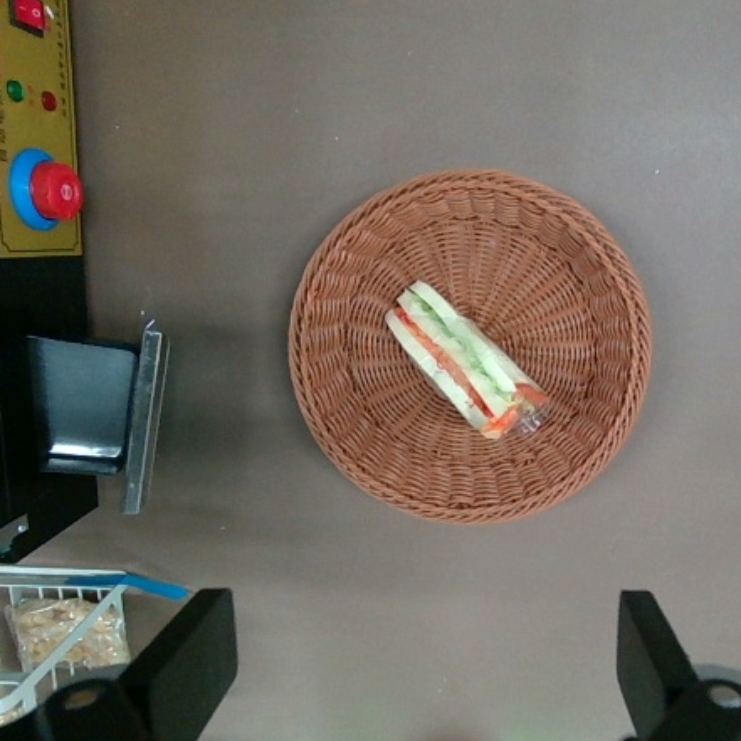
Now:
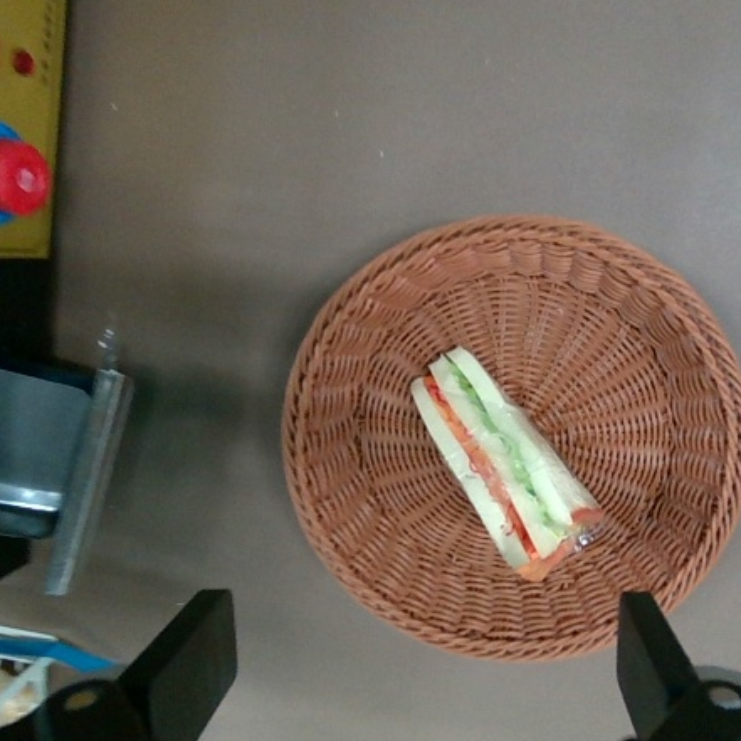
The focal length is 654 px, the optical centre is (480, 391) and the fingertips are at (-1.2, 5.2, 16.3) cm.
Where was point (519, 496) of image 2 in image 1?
[475, 378]
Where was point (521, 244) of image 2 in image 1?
[453, 193]
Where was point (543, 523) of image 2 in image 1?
[495, 393]
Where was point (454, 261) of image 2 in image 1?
[404, 213]
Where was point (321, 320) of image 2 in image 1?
[309, 271]
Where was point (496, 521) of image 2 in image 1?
[462, 399]
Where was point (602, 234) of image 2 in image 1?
[512, 176]
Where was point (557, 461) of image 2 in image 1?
[503, 354]
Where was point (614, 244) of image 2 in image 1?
[522, 183]
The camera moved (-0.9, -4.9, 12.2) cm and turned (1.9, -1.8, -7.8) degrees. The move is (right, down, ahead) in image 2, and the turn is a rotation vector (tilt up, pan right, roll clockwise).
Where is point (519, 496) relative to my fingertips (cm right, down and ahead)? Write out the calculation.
Same point in image 1: (475, 378)
Lens distortion: small
With the camera's turn undone = (475, 378) rotated by (-1.9, 1.8, 7.8) degrees = (496, 400)
Shift in y = 400 − 496 = -96 px
Pixels from centre = 400 − 391 = 9 px
Depth = (focal length × move down − pixels from centre × move ahead) ÷ shift = (654 × (-4.9) − 9 × 12.2) ÷ (-96) = (-3204.6 − 109.8) ÷ (-96) = -3314.4 ÷ (-96) = 34.5 cm
Right of the camera = (x − centre x) × depth ÷ focal length = (519 − 480) × 34.5 ÷ 654 = 2.1 cm
Down from the camera = (y − centre y) × depth ÷ focal length = (496 − 391) × 34.5 ÷ 654 = 5.5 cm
From the fingertips = (right, down, depth) − fingertips = (2.1, 5.5, 34.5) − (-1.2, 5.2, 16.3) = (3.3, 0.3, 18.2) cm
Between the fingers? no
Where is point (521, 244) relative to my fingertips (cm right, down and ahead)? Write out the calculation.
Same point in image 1: (453, 193)
Lens distortion: small
With the camera's turn undone = (453, 193) rotated by (-1.9, 1.8, 7.8) degrees = (499, 216)
Shift in y = 216 − 244 = -28 px
Pixels from centre = 216 − 391 = -175 px
Depth = (focal length × move down − pixels from centre × move ahead) ÷ shift = (654 × (-4.9) − (-175) × 12.2) ÷ (-28) = (-3204.6 − (-2135)) ÷ (-28) = -1069.6 ÷ (-28) = 38.2 cm
Right of the camera = (x − centre x) × depth ÷ focal length = (521 − 480) × 38.2 ÷ 654 = 2.4 cm
Down from the camera = (y − centre y) × depth ÷ focal length = (244 − 391) × 38.2 ÷ 654 = -8.6 cm
From the fingertips = (right, down, depth) − fingertips = (2.4, -8.6, 38.2) − (-1.2, 5.2, 16.3) = (3.6, -13.8, 21.9) cm
Between the fingers? no
